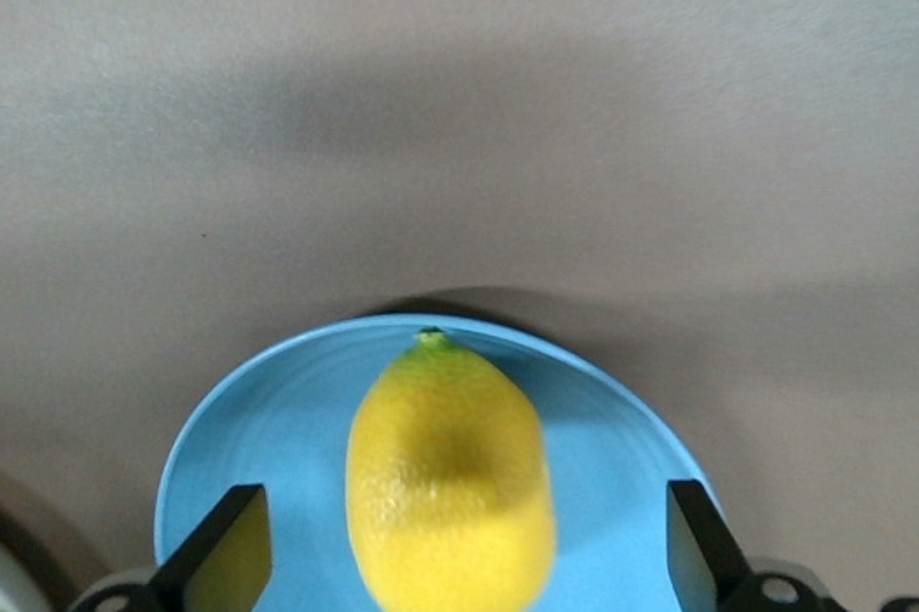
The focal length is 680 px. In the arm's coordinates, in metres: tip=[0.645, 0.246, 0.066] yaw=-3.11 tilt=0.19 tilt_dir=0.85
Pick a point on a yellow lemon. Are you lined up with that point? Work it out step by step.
Yellow lemon: at (449, 486)
Spot straight below the gripper: (485, 439)
Offset right in the picture ~ -0.007 m
Offset up in the picture ~ -0.009 m
Picture right, in the arm's axes = (cos(yaw), sin(yaw)) = (cos(-3.11), sin(-3.11)) = (-1.000, -0.032)
Picture up, in the arm's axes = (-sin(yaw), cos(yaw)) = (0.032, -1.000)
Move = offset right * picture right + offset up * picture up = -0.007 * (-1.000, -0.032) + (-0.009) * (0.032, -1.000) = (0.007, 0.009) m
Goal = tip + move = (0.645, 0.246) + (0.007, 0.009) = (0.652, 0.255) m
Length of the move = sqrt(0.007**2 + 0.009**2) = 0.011 m
Lined up (within 0.02 m)? 0.011 < 0.02, so yes
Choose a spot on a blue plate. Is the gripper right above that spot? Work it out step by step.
Blue plate: at (255, 432)
Spot straight below the gripper: (485, 439)
Offset right in the picture ~ -0.088 m
Offset up in the picture ~ -0.023 m
Picture right, in the arm's axes = (cos(yaw), sin(yaw)) = (cos(-3.11), sin(-3.11)) = (-1.000, -0.032)
Picture up, in the arm's axes = (-sin(yaw), cos(yaw)) = (0.032, -1.000)
Move = offset right * picture right + offset up * picture up = -0.088 * (-1.000, -0.032) + (-0.023) * (0.032, -1.000) = (0.087, 0.026) m
Goal = tip + move = (0.645, 0.246) + (0.087, 0.026) = (0.732, 0.272) m
Length of the move = sqrt(0.087**2 + 0.026**2) = 0.091 m
Lined up (within 0.02 m)? 0.091 >= 0.02, so no
